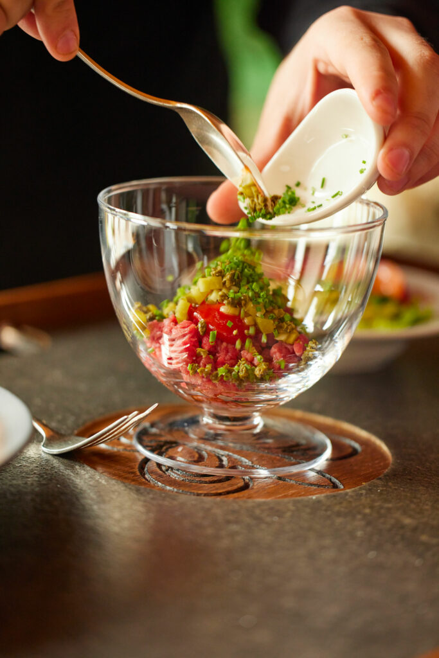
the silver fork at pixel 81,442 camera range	16 in.
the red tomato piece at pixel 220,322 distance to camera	16 in.
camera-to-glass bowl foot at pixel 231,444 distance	17 in.
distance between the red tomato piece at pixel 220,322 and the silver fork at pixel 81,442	3 in.
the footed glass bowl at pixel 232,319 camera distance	16 in.
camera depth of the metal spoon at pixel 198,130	17 in.
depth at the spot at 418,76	17 in.
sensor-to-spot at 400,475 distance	16 in.
